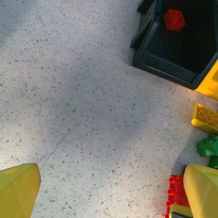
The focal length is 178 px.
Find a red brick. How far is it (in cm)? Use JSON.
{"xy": [174, 19], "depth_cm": 34.0}
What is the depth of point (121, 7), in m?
0.332
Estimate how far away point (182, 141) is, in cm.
29.2
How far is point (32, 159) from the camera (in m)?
0.206
